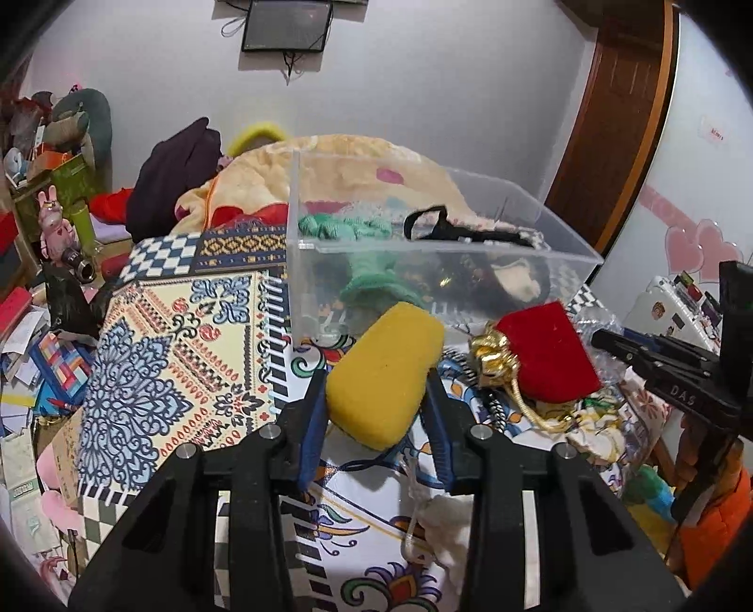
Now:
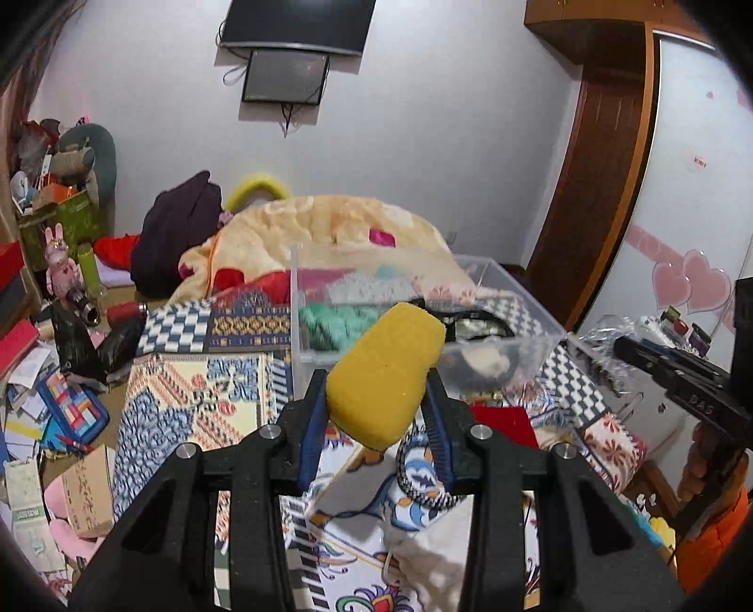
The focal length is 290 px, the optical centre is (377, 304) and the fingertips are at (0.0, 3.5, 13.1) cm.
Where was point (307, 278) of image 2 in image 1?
[311, 207]
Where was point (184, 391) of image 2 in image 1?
[162, 317]
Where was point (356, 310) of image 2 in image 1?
[367, 222]
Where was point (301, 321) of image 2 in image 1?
[302, 229]
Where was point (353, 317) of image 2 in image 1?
[364, 226]
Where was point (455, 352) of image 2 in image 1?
[482, 264]
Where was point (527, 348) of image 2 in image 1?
[557, 277]
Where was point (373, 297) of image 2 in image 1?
[384, 219]
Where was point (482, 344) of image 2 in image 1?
[510, 265]
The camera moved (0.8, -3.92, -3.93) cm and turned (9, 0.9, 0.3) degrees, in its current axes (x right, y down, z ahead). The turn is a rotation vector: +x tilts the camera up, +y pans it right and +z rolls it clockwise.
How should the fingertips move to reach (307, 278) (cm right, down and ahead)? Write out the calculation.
Same point in image 1: (311, 207)
Lens distortion: too large to triangulate
Depth by eye: about 31.9 cm
Right of the camera = (x - centre x) * depth / focal length = (307 - 377) * 31.9 / 290 = -7.7 cm
Down from the camera = (y - centre y) * depth / focal length = (278 - 304) * 31.9 / 290 = -2.9 cm
Offset = (right, down, depth) - fingertips = (-7.7, -2.9, 31.9) - (0.0, 3.5, 13.1) = (-7.7, -6.4, 18.8) cm
Is that point where the fingertips would close? no
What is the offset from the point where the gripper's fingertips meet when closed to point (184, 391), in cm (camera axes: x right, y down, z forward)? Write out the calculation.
Same point in image 1: (162, 317)
Lens distortion: large, but it mostly cancels out here
Corrected for the turn = (162, 317) rotated by (-9, -0.9, -0.3) degrees = (151, 365)
Parallax in x = 151 - 184 = -33 px
Pixels from centre = 151 - 377 = -226 px
Depth = (focal length * move right - pixels from centre * move ahead) / parallax = (290 * 0.8 - (-226) * (-3.93)) / (-33) = (232 - 888.18) / (-33) = -656.18 / (-33) = 19.9 cm
Right of the camera: about -16.5 cm
Down from the camera: about 7.5 cm
Offset = (right, down, depth) - fingertips = (-16.5, 7.5, 19.9) - (0.0, 3.5, 13.1) = (-16.5, 4.0, 6.8) cm
Is that point where the fingertips would close? no
